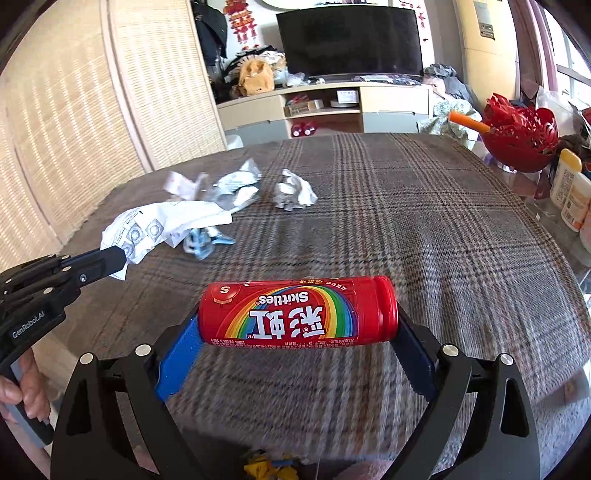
what's the real distance the surface at x=252, y=372 to the surface at x=362, y=225
A rough figure will do.
Answer: Approx. 7 inches
what depth is the surface at x=133, y=328 at
A rough figure will do.
Answer: Approx. 7 inches
Which of the surface at x=362, y=225 and the surface at x=172, y=143 is the camera farther from?
Answer: The surface at x=172, y=143
Give the depth of the surface at x=276, y=328 relative to the camera. A rough figure will do.
Answer: Approx. 4 inches
